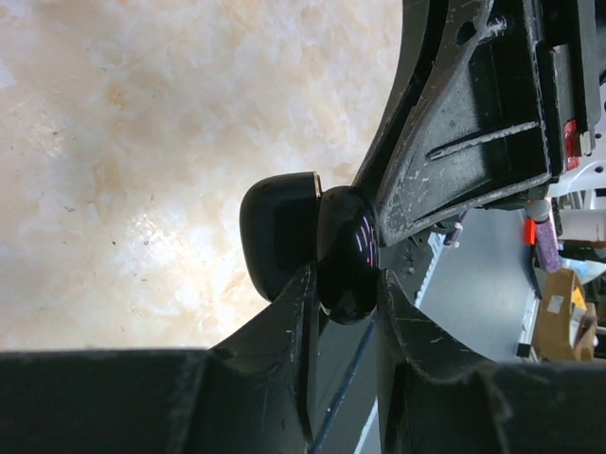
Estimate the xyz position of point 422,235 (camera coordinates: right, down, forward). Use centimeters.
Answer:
(15.1, 1.1, 50.3)

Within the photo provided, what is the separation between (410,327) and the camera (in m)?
0.088

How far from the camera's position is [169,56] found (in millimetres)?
279

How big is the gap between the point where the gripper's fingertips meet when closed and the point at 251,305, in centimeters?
18.6

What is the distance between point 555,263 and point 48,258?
39.75 inches

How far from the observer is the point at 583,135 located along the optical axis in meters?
0.149

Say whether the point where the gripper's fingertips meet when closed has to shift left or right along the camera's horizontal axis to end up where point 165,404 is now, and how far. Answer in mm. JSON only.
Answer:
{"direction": "left", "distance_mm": 28}

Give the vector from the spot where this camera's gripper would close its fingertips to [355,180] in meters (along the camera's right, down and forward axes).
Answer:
(0.005, -0.038, 0.012)

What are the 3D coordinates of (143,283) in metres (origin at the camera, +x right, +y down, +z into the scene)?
(-0.097, 0.035, 0.263)

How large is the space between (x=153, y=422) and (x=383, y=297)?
0.281ft

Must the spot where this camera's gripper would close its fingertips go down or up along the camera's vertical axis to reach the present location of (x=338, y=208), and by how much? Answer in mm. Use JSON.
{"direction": "up", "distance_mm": 25}

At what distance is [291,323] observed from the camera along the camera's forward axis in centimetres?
9.3

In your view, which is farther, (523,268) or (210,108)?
(523,268)

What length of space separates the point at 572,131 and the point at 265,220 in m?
0.125

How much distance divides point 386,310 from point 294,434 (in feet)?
0.118

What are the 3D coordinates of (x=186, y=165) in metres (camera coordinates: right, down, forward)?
(-0.078, -0.041, 0.285)

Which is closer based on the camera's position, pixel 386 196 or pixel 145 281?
pixel 386 196

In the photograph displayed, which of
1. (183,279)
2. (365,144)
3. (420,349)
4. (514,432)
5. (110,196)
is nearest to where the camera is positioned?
(514,432)

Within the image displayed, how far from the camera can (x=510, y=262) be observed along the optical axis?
0.767m

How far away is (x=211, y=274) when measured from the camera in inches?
11.71

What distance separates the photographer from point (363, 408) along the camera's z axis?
411mm

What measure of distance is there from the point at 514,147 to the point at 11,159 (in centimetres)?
23.8

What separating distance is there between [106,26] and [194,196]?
0.367ft

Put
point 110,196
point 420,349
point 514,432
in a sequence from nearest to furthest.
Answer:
1. point 514,432
2. point 420,349
3. point 110,196

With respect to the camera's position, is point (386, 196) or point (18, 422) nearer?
point (18, 422)

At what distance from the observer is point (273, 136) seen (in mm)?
342

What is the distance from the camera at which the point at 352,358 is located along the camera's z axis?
406mm
